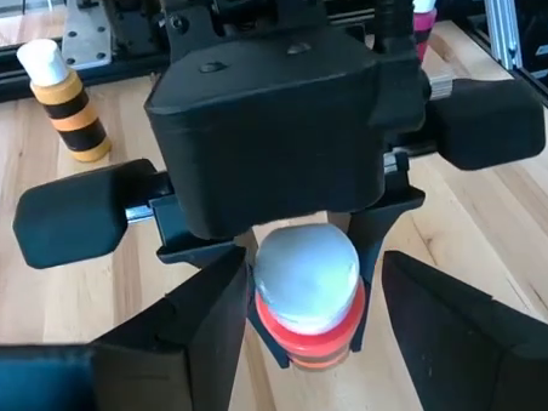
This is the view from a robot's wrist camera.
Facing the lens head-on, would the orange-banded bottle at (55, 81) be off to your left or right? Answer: right
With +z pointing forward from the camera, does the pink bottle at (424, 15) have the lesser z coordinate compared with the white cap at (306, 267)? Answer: no
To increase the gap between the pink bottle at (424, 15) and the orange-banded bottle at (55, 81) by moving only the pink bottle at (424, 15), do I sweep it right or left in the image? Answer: right
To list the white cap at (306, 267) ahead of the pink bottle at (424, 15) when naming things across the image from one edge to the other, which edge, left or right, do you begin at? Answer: left
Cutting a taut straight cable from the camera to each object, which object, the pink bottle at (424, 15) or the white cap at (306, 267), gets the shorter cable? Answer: the white cap
